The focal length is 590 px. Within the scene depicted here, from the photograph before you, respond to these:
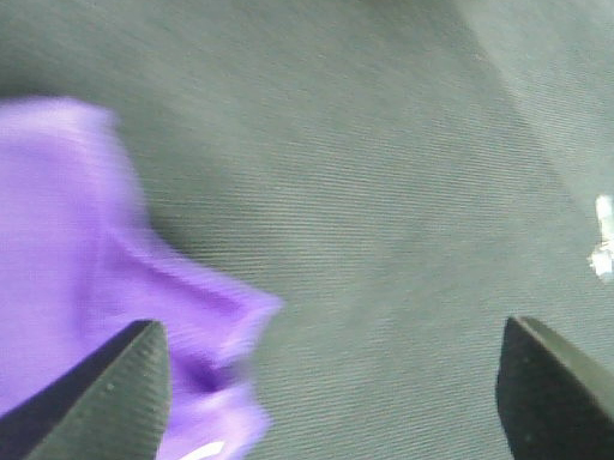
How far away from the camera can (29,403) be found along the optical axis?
8.8 cm

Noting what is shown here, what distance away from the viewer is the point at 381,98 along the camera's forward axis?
320 mm

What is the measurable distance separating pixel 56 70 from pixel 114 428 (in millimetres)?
206

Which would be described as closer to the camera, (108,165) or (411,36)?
(108,165)

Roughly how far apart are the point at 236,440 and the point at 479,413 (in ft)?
0.434

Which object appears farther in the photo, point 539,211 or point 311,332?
point 539,211

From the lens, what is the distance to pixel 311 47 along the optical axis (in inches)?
12.13

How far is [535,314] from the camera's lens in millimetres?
338

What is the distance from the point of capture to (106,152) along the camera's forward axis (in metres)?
0.256

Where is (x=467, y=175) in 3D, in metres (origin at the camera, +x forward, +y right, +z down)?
(0.334, 0.092, -0.031)

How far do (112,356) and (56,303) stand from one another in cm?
14.8

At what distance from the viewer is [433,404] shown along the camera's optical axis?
0.305m

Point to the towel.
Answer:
(48, 258)

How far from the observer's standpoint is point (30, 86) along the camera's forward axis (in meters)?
0.254

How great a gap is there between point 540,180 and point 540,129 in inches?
1.28

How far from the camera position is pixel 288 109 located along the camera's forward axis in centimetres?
29.8

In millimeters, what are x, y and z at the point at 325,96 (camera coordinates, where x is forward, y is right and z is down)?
(307, 10, -70)
